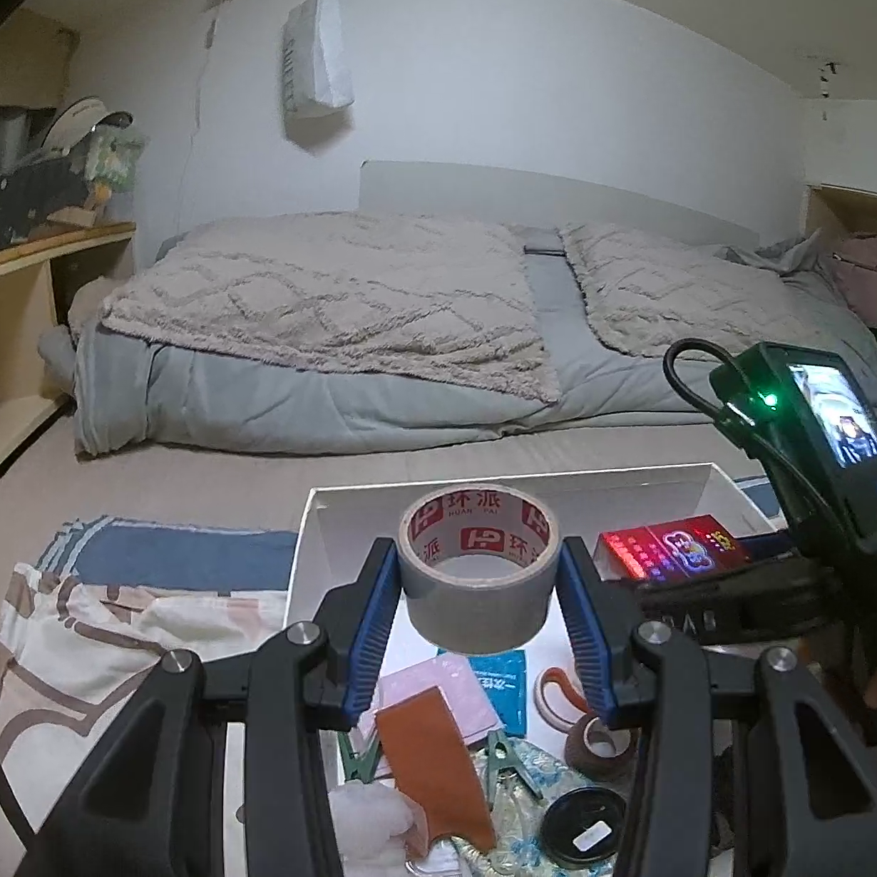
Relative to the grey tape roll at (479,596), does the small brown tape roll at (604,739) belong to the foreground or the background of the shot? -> the background
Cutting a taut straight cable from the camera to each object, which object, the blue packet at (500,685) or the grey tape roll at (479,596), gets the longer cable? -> the blue packet
